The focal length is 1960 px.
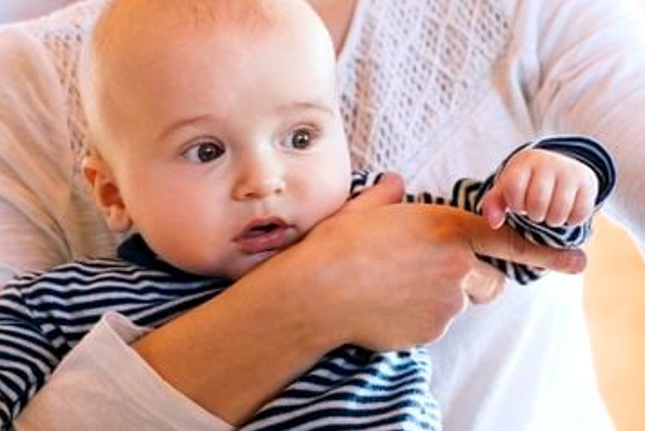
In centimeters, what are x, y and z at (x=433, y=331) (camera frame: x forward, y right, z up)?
(124, 7, -7)

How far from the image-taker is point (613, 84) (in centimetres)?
147

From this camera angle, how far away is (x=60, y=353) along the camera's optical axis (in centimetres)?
133

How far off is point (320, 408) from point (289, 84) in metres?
0.22

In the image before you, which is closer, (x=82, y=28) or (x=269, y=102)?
(x=269, y=102)

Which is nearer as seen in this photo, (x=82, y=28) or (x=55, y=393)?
(x=55, y=393)

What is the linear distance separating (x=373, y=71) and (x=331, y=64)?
0.58ft

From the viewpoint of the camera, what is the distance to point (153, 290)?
4.43 ft

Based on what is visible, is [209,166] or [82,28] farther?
[82,28]

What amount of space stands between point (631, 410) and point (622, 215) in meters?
2.23

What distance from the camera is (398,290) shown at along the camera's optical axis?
1.23m

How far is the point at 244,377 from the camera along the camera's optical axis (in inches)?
48.6

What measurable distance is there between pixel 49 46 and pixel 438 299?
1.57 ft

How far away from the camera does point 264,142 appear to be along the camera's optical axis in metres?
1.30

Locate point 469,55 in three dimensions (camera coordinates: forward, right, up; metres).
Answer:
(1.54, 0.12, 0.12)

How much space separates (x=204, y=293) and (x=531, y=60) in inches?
14.0

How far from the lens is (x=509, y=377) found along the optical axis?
1.51 m

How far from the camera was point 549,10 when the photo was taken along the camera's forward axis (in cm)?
154

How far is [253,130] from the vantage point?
4.27 feet

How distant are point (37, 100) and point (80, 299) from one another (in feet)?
0.85

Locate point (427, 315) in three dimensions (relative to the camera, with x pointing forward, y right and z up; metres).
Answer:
(1.23, 0.07, -0.06)
